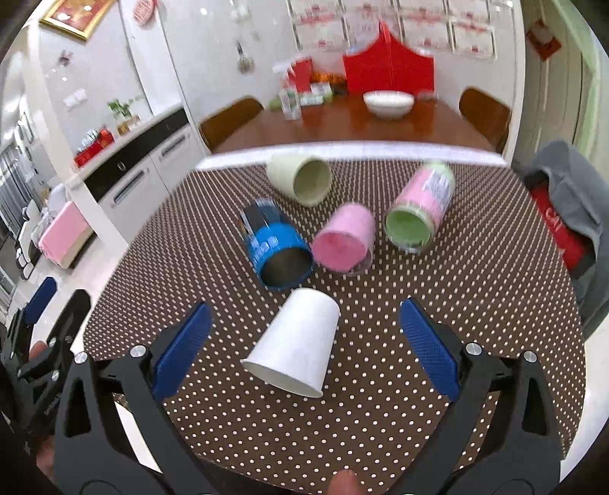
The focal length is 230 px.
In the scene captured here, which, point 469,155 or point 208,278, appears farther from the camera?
point 469,155

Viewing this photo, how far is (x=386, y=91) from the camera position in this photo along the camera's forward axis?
2.872 feet

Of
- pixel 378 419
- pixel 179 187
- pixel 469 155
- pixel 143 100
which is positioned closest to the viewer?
pixel 378 419

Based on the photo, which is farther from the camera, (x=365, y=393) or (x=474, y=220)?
(x=474, y=220)

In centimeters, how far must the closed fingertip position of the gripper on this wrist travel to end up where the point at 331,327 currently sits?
8.5

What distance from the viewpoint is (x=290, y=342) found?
0.170 metres

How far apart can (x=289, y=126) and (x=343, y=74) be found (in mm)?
632

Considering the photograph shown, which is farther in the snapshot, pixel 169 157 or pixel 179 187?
pixel 169 157

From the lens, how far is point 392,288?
255 mm

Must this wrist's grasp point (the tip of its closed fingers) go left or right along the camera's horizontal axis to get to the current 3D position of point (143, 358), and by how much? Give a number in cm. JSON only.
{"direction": "left", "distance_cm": 5.8}

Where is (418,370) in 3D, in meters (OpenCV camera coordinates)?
(0.109, 0.132, 0.183)

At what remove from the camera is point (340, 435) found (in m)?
0.153

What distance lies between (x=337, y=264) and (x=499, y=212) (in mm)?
297

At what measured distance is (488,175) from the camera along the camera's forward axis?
0.366 meters

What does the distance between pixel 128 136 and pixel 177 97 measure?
1.780 feet

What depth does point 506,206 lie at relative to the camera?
0.301 m

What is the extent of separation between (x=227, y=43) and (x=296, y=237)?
54.97 inches

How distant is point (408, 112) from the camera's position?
0.674m

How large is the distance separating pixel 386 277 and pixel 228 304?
7.80 inches

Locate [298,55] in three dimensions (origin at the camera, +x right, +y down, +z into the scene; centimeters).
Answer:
(-3.8, -96.1, 99.0)

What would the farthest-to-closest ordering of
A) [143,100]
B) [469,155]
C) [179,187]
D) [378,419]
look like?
[143,100], [179,187], [469,155], [378,419]

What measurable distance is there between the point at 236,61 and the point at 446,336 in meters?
1.513

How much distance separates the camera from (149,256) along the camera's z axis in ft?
1.232

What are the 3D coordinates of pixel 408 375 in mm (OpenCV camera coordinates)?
(99, 135, 181)

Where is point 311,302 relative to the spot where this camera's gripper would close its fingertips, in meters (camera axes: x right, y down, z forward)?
(0.004, 0.023, 0.076)

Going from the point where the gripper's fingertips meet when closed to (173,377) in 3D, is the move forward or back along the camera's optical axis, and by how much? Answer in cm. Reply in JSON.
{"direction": "back", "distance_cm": 6.3}

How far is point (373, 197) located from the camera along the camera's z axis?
1.230 feet
